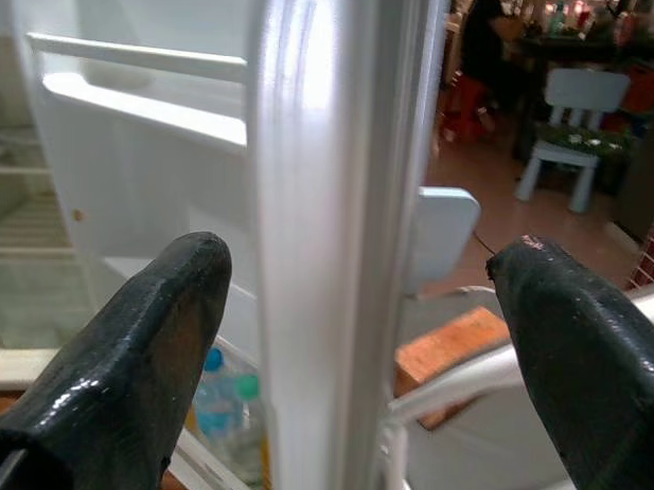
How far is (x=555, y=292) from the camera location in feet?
0.250

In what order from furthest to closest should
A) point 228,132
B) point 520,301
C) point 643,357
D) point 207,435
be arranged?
1. point 207,435
2. point 228,132
3. point 520,301
4. point 643,357

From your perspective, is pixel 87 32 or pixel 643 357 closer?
pixel 643 357

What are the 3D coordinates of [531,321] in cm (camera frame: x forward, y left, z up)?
(8.3, -3.9, -1.5)

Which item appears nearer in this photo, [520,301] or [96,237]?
[520,301]

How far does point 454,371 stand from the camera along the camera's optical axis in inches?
13.97

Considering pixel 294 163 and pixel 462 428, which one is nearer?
pixel 294 163

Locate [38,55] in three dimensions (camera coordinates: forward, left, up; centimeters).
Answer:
(42.8, 29.2, 19.2)

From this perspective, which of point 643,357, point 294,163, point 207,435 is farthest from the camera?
point 207,435

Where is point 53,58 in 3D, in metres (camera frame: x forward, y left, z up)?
(0.430, 0.278, 0.190)

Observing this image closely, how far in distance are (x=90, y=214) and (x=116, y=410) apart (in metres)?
0.537

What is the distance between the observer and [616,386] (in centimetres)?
6.3

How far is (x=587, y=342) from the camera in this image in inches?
2.67

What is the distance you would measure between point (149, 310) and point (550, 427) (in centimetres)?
7.2

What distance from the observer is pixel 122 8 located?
42.4cm

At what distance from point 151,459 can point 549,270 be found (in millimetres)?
76

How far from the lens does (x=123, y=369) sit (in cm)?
5.8

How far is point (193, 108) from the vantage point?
0.331m

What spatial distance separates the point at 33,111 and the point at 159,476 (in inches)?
20.13

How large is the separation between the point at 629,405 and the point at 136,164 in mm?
545

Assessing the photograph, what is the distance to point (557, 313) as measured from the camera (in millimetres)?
75

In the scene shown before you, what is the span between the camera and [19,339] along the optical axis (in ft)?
3.040
